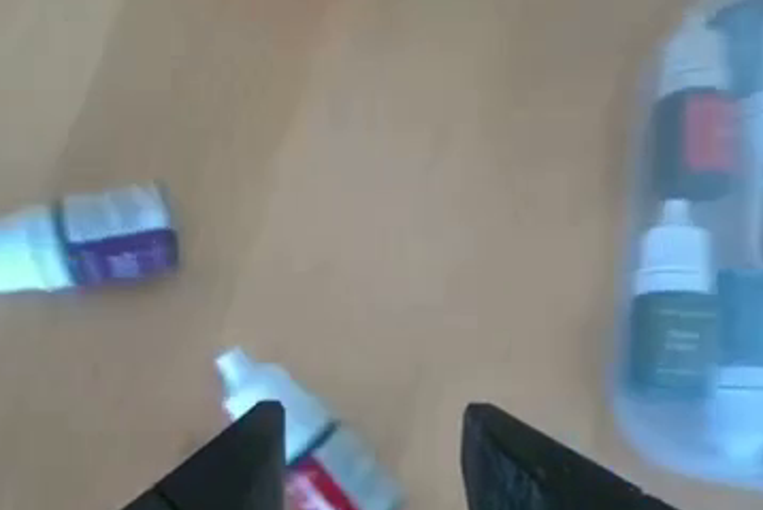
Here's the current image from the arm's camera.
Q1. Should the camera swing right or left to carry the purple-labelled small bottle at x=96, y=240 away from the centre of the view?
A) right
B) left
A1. A

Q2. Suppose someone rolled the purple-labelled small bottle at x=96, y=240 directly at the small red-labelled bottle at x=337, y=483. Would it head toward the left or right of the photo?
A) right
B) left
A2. A

